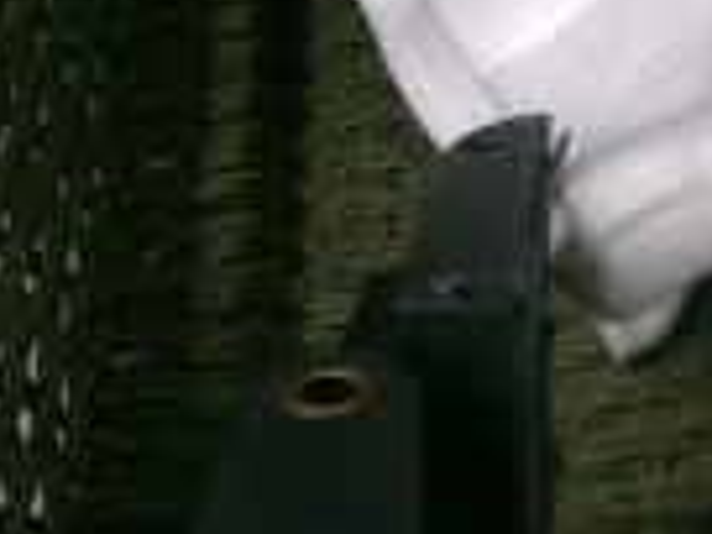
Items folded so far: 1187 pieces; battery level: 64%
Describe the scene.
A dark gripper reaches in from the bottom of the view over a dim, greenish textured fabric surface. A crumpled piece of pale cloth lies at the upper right. The left side is darker, with rows of small light specks.

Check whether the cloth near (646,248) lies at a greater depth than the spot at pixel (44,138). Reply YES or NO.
NO

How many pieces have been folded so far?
1187 pieces have been folded so far.

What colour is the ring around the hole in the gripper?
The ring is a coppery orange-brown.

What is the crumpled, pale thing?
It is a piece of cloth.

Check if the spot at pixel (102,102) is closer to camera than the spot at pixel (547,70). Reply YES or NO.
NO

